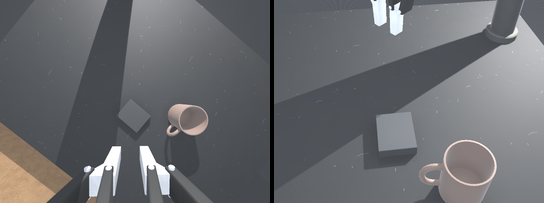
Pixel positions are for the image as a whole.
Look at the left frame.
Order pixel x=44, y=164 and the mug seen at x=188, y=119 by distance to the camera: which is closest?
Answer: The mug seen at x=188, y=119 is the nearer one.
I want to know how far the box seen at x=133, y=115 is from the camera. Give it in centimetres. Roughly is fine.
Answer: Looks like 35 centimetres.
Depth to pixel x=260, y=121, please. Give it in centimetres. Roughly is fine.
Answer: I'd say 39 centimetres.
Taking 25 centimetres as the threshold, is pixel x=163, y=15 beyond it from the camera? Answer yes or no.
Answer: yes
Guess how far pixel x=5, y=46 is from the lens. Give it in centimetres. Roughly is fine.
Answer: Close to 36 centimetres.
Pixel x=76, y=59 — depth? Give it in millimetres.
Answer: Maybe 367 millimetres.
